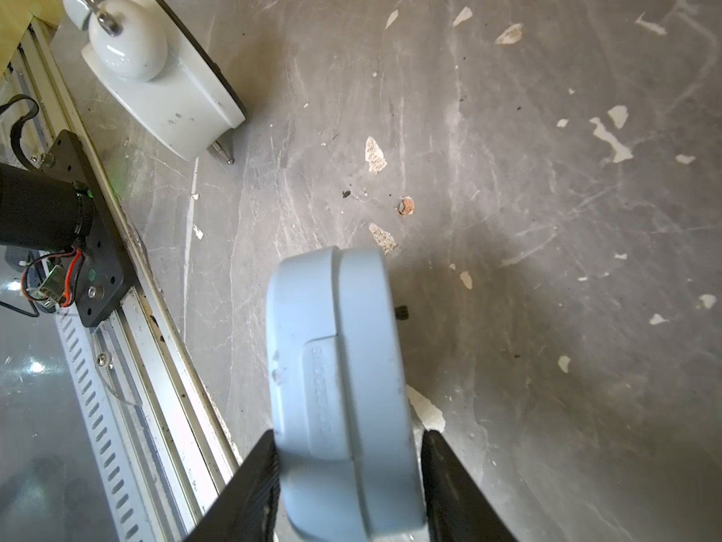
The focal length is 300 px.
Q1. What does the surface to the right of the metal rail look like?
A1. It is a grey, marble-like surface with pale streaks and scattered light chips or patches.

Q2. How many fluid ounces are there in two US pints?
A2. There are 32 US fluid ounces in two US pints.

Q3. Need to know the nearer one: the spot at pixel (x=510, y=307) or the point at (x=339, y=357).
A3. The point at (x=339, y=357).

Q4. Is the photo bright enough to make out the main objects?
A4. Yes, it's lit well enough.

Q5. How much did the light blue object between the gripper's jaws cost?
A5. Can't tell from the photo.

